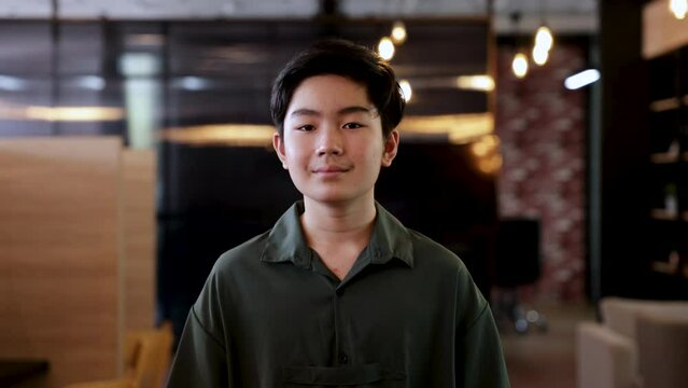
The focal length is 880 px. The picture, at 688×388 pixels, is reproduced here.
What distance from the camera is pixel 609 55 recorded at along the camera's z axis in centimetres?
768

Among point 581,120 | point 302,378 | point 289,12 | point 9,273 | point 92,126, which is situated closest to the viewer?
point 302,378

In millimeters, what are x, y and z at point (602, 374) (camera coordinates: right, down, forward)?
(1400, 977, 4746)

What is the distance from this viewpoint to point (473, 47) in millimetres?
7289

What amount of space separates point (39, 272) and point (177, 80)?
166 inches

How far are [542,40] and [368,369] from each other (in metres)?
4.95

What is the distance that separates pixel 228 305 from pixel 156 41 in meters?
6.50

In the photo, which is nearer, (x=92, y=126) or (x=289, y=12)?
(x=92, y=126)

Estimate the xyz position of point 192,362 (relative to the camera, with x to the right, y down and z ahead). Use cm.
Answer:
(-20, 22, 116)

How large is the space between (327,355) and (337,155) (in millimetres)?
253

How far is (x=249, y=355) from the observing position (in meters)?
1.14

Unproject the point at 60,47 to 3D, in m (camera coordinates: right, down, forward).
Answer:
(-2.35, -1.21, 7.27)

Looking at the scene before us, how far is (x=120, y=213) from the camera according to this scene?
11.1 feet

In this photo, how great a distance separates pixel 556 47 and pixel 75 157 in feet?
28.8

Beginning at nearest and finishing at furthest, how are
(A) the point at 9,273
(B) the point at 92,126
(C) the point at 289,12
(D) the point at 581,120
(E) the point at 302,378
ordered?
(E) the point at 302,378, (A) the point at 9,273, (B) the point at 92,126, (C) the point at 289,12, (D) the point at 581,120

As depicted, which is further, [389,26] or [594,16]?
[594,16]

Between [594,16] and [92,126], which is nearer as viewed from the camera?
[92,126]

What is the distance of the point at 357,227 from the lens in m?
1.18

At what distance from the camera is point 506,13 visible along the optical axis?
10406 mm

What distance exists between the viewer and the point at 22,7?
893 cm

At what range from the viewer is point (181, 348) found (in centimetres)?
117

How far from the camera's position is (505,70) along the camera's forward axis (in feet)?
36.3

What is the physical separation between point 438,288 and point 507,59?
33.5ft
